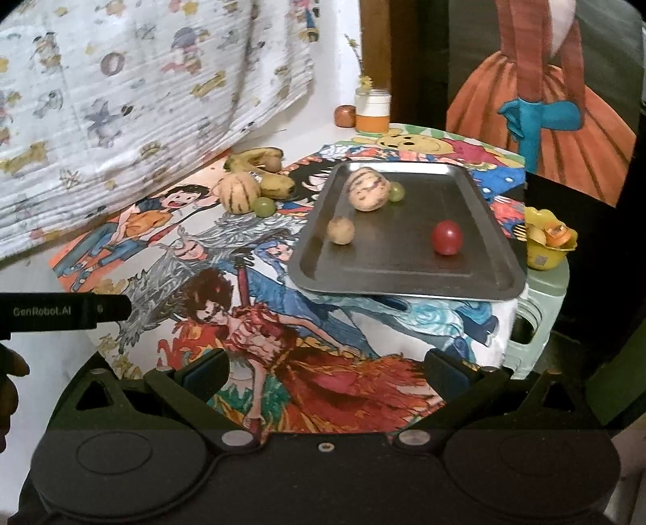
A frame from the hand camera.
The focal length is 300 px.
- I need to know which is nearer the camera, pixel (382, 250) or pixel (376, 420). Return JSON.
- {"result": "pixel (376, 420)"}
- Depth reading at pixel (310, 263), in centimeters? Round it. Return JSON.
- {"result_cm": 27}
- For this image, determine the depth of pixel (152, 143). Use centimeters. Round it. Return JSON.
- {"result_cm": 36}
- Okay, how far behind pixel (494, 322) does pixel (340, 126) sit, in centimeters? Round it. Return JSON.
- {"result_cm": 49}
